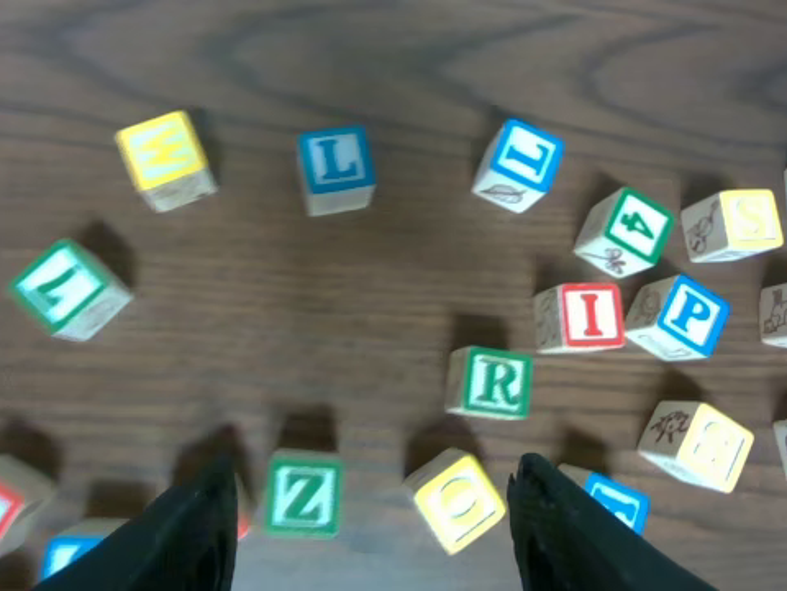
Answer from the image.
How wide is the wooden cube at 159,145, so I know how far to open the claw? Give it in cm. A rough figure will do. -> About 3 centimeters.
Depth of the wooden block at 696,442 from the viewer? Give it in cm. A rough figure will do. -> Roughly 24 centimeters from the viewpoint.
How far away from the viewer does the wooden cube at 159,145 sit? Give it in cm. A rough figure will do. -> Roughly 23 centimeters from the viewpoint.
